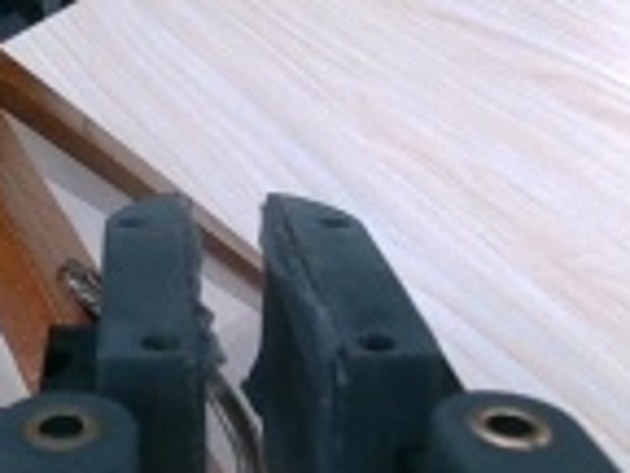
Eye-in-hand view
Could you estimate how far the spot at (404, 413) is from the camera? (in centimeters)
8 centimeters
Depth comparison between the spot at (457, 24) and the spot at (457, 181): which is farther?
the spot at (457, 24)
Measure the straight-line distance from the spot at (522, 2) to the spot at (457, 24). (in centimeters)
3 centimeters
which is deeper the spot at (522, 2) or the spot at (181, 330)
the spot at (522, 2)
Camera-to-spot at (334, 339) range? (in centimeters)
8 centimeters
How far is the spot at (588, 243) from me, looking through this camera? (in centimeters)
40 centimeters
How far off is the spot at (334, 339) from the spot at (457, 181)? (in centimeters)
36 centimeters
